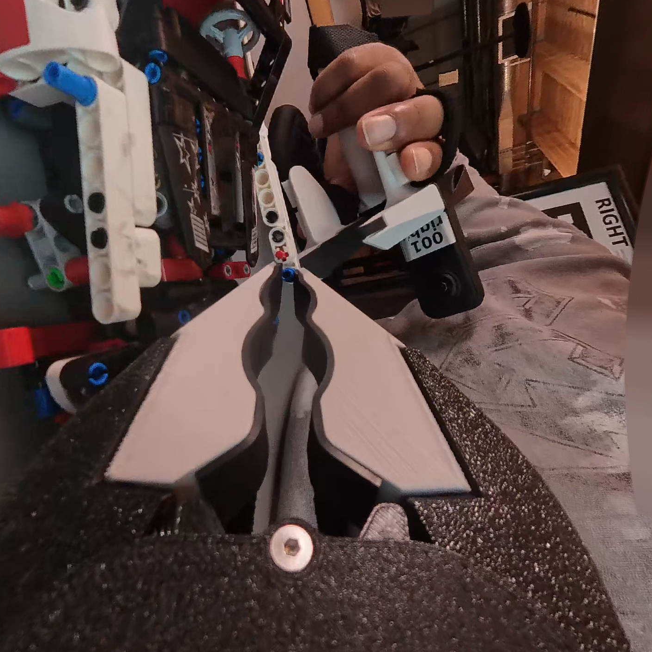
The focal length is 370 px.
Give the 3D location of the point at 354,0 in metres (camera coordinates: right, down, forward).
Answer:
(0.077, -0.945, 1.037)

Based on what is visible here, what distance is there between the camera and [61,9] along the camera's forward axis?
7.2cm

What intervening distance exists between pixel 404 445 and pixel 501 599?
0.026m

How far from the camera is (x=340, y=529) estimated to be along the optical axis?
8.08 inches

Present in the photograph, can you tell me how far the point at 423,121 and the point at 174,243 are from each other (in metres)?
0.147

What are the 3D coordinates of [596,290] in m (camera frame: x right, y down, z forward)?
(0.221, -0.032, 0.333)

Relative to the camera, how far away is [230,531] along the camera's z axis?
18.0 centimetres

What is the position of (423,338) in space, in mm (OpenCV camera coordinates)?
(78, 8, 319)

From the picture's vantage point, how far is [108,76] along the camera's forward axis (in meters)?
0.082

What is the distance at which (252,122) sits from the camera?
0.141m

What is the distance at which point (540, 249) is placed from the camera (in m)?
0.369

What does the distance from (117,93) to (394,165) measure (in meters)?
0.137

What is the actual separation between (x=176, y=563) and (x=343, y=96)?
23.0cm

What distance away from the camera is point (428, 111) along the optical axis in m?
0.189

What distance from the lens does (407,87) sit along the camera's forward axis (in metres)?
0.202

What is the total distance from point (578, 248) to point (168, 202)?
0.384 m

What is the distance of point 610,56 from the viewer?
3246 mm
